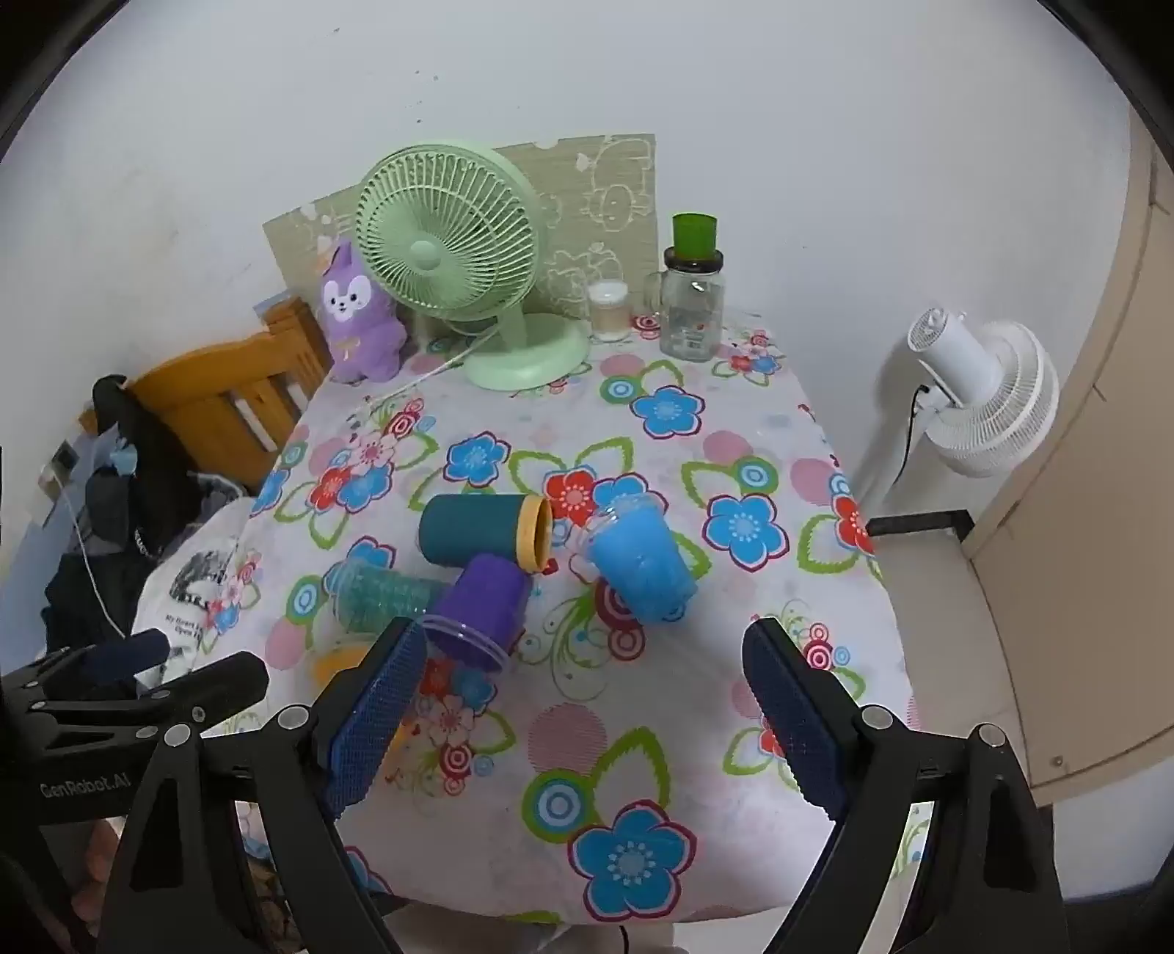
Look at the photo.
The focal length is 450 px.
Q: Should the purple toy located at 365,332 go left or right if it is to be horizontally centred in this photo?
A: right
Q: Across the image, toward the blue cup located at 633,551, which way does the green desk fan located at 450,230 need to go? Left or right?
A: right
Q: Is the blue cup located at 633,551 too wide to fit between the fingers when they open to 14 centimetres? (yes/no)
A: No
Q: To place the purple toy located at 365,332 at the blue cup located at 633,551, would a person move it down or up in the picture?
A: down
